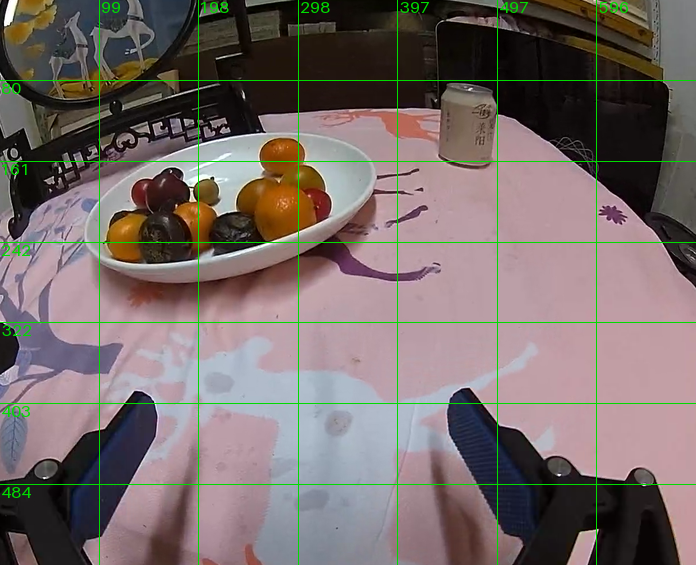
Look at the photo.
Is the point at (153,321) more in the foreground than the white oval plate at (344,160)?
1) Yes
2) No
1
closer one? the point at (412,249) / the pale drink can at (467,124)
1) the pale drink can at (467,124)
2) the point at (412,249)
2
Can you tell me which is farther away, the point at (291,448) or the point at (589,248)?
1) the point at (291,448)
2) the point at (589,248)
2
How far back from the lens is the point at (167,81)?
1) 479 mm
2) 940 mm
2
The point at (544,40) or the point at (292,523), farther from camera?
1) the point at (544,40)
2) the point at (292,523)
1
